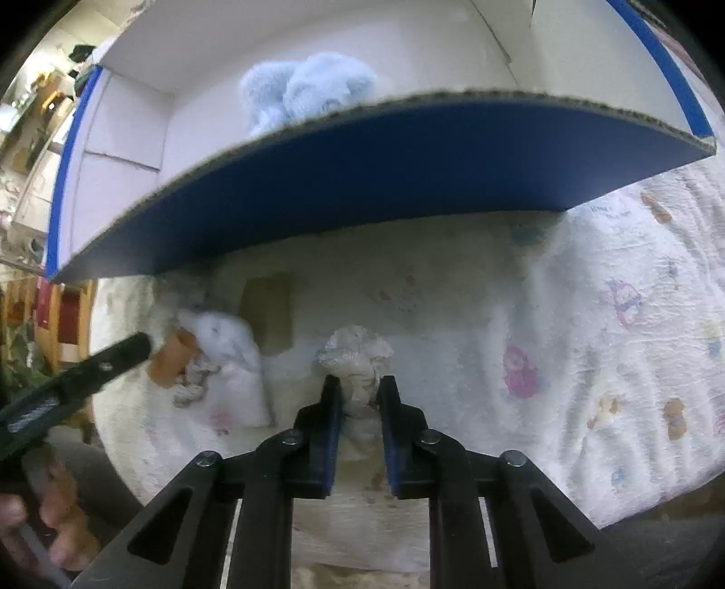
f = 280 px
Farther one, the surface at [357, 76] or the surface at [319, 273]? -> the surface at [319, 273]
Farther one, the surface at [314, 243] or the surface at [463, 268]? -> the surface at [314, 243]
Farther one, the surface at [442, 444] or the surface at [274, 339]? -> the surface at [274, 339]
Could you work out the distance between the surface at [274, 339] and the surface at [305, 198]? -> 9.3 centimeters
